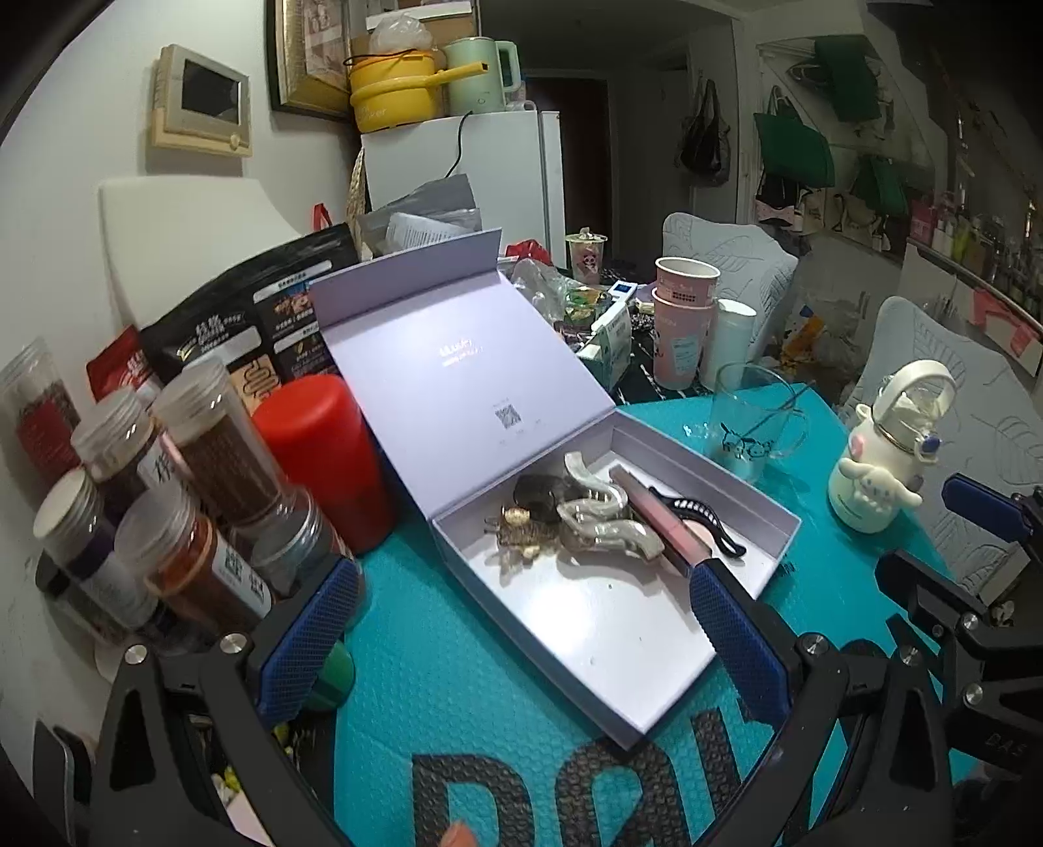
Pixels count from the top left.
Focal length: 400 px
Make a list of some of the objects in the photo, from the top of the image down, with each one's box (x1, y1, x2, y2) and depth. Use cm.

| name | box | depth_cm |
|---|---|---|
| white refrigerator | [362, 110, 568, 268] | 83.7 |
| black food pouch | [140, 224, 359, 413] | 30.7 |
| lavender gift box | [310, 231, 800, 749] | 36.4 |
| pink paper cup | [655, 257, 720, 307] | 43.0 |
| pink paper cup | [652, 287, 716, 391] | 47.5 |
| clear spice jar | [152, 359, 288, 541] | 20.5 |
| clear glass mug | [705, 362, 808, 484] | 31.5 |
| red plastic canister | [252, 375, 395, 554] | 27.4 |
| pink rectangular tube | [610, 465, 712, 577] | 27.0 |
| black hair clip | [512, 474, 584, 527] | 33.8 |
| black hair clip | [649, 487, 747, 558] | 33.9 |
| clear spice jar | [250, 488, 354, 597] | 23.4 |

